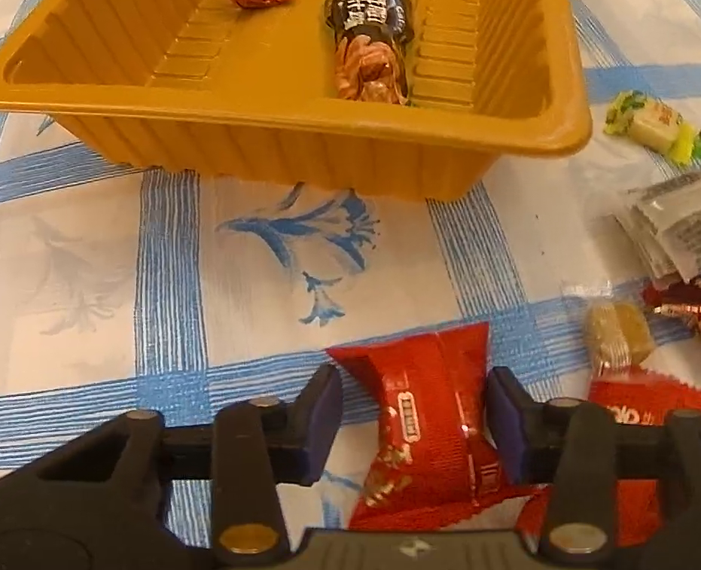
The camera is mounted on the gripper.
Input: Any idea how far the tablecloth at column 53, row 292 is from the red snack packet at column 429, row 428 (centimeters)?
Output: 15.2 cm
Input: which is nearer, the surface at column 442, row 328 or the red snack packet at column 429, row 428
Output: the red snack packet at column 429, row 428
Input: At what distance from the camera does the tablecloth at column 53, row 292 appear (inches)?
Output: 7.8 in
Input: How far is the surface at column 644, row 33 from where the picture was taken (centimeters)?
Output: 27.0 cm
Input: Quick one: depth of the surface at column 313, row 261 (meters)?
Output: 0.201 m
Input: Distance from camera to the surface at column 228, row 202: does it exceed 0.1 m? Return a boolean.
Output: true
